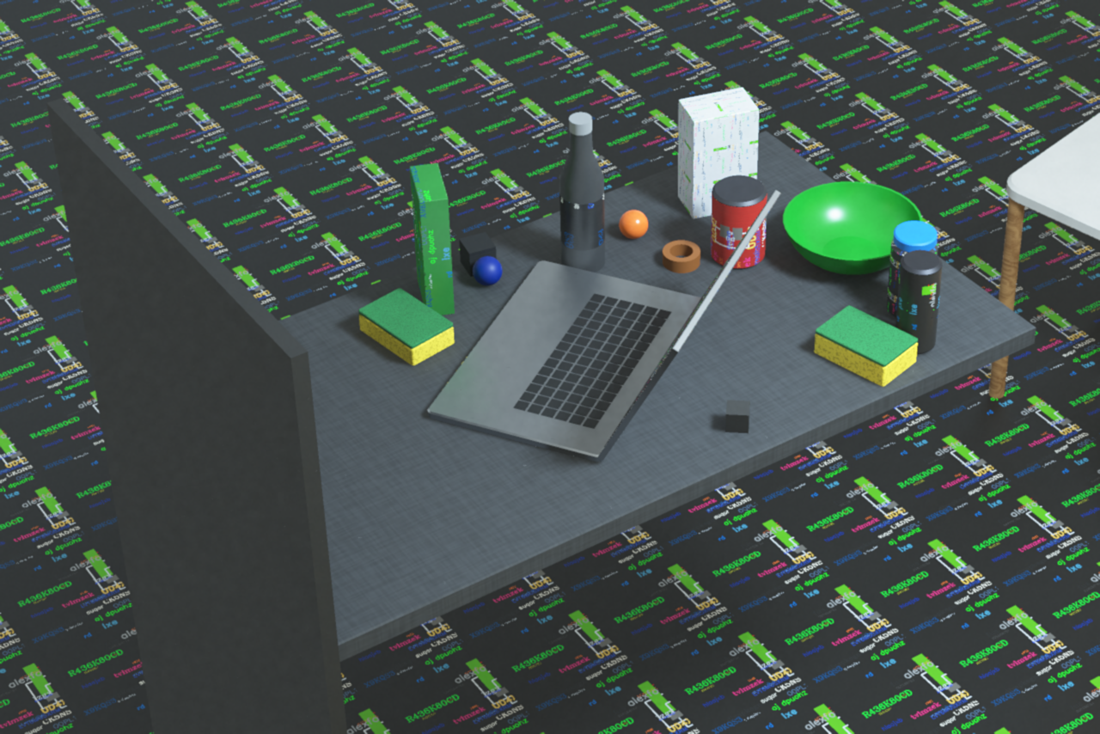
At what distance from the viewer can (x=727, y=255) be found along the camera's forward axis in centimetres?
344.6

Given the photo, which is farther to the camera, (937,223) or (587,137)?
(937,223)

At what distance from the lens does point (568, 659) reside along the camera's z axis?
13.501 ft

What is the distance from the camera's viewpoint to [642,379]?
10.678 feet

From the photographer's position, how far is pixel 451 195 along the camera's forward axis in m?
5.185

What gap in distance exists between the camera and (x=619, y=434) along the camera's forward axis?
3100 mm

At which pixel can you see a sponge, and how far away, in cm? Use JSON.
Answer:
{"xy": [406, 327], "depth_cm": 331.9}

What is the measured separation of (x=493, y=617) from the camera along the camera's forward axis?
4197 millimetres

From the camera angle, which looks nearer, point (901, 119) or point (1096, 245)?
point (1096, 245)

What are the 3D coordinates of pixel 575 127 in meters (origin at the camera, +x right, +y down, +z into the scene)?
(0.033, -0.314, 3.335)

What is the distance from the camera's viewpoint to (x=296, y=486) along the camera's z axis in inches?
108.36

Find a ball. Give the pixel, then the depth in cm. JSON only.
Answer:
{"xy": [633, 224], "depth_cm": 349.6}

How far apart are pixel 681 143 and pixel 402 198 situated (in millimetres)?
1714

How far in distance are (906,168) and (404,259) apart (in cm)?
105.8

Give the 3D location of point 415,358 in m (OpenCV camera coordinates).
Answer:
(-0.175, -0.011, 3.301)

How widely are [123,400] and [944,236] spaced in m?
2.271

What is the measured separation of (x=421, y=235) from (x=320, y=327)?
0.194m

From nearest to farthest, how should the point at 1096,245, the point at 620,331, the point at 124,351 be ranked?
the point at 124,351, the point at 620,331, the point at 1096,245

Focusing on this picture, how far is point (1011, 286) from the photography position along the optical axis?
4469 millimetres
